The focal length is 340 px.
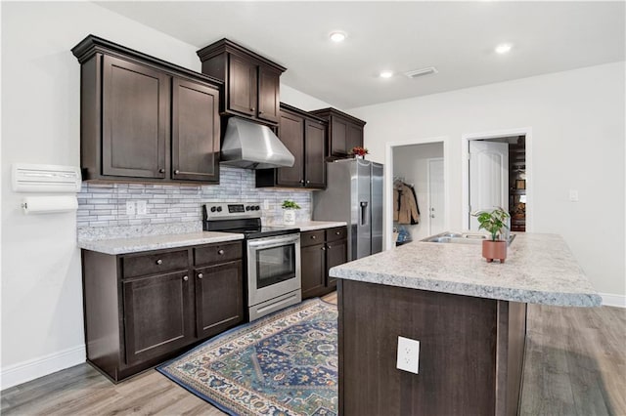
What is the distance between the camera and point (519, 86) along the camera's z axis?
161 inches

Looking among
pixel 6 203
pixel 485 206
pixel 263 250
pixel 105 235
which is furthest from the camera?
pixel 485 206

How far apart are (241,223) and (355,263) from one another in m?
2.32

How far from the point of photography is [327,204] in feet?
15.0

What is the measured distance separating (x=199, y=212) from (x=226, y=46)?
1518mm

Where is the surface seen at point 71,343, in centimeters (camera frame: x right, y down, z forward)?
(-169, 95, 239)

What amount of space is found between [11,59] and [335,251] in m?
3.29

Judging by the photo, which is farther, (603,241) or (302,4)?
(603,241)

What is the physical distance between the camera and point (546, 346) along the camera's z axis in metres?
2.65

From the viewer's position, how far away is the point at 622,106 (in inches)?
142

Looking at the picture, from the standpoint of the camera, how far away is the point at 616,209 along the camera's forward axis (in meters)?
3.62

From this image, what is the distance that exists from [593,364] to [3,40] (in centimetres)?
439

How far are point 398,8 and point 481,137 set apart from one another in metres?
2.43

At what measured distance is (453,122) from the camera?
455cm

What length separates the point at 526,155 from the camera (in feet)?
13.4

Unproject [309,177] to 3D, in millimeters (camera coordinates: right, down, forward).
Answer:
(-43, -384, 4258)

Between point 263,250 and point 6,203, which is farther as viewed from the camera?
point 263,250

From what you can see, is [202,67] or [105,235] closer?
[105,235]

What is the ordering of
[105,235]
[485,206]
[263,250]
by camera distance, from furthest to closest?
[485,206] → [263,250] → [105,235]

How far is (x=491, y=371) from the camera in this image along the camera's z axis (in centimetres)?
112

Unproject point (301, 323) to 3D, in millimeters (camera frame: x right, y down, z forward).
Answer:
(-100, 1033, 3045)

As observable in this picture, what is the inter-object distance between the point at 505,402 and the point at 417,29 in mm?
2819

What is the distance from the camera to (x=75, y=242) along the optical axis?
239 cm
